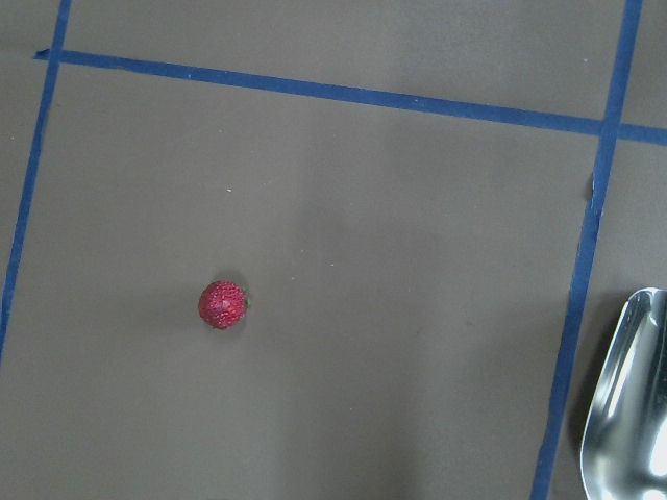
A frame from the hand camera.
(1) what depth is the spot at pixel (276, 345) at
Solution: Its depth is about 33.2 centimeters.
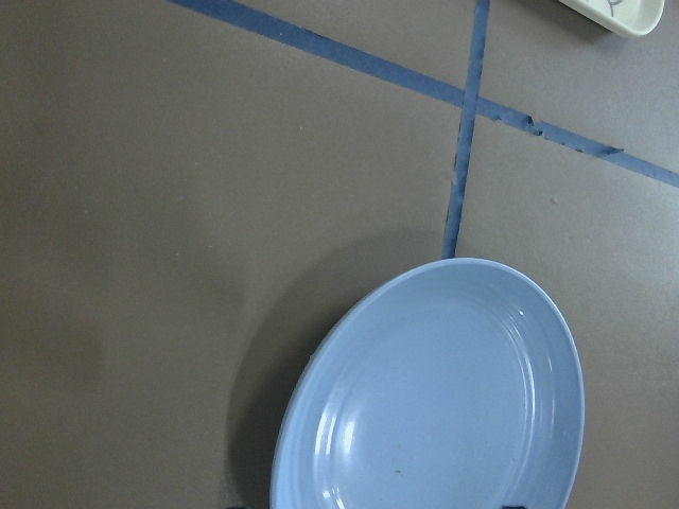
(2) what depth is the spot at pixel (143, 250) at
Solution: Its depth is about 19.7 centimeters.
